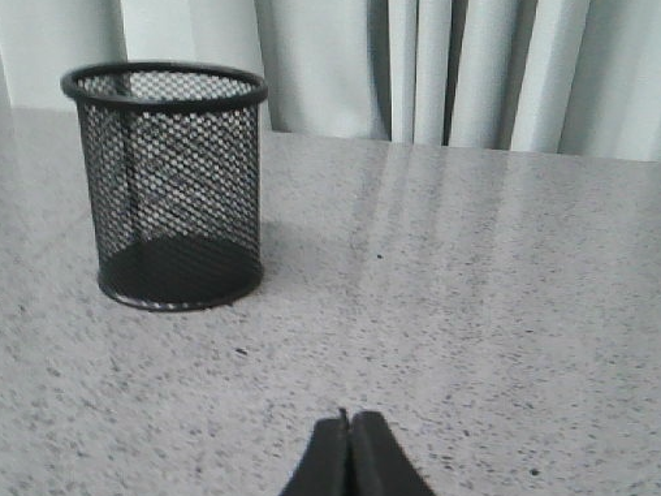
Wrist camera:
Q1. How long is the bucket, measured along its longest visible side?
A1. 126 millimetres

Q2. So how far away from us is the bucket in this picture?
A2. 268 millimetres

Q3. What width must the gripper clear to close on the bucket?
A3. 74 millimetres

